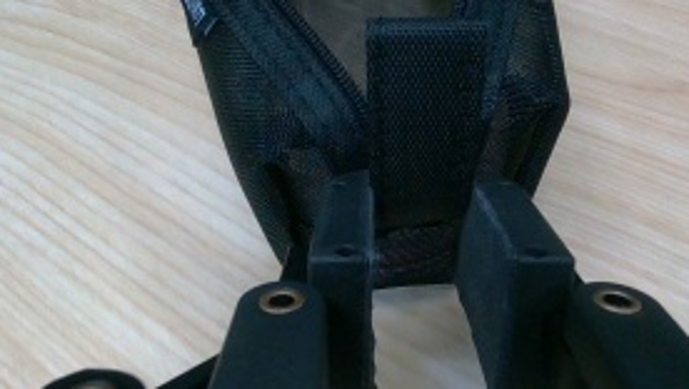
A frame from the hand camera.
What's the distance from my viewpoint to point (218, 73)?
10.3 cm

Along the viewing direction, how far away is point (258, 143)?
9.8 cm

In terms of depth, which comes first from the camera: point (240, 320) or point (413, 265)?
Point (240, 320)

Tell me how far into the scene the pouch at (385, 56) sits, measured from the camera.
8.0 cm

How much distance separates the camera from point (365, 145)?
9.3 cm

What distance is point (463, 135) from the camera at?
8.7 cm

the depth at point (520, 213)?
8.4 cm

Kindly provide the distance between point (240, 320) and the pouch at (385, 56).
4.3 cm

